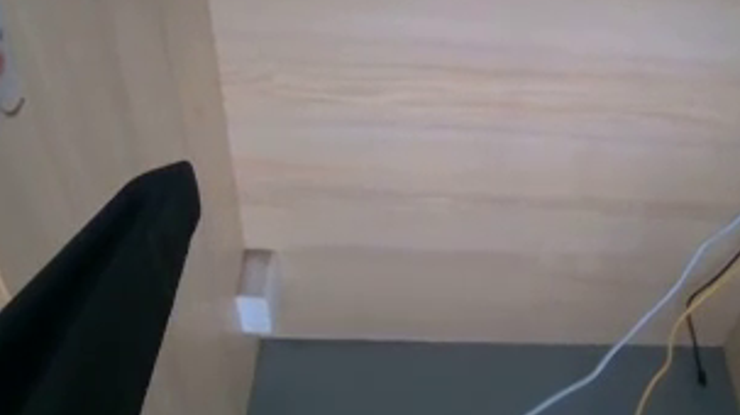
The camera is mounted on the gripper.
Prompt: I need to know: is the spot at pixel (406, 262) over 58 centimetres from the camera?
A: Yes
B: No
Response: A

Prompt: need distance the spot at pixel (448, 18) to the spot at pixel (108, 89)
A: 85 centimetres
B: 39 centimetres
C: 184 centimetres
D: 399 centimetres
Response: B

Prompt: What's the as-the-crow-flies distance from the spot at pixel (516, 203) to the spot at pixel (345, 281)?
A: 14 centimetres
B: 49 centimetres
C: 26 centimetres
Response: C

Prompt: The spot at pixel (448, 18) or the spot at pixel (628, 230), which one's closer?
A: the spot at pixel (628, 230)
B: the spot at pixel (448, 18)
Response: B

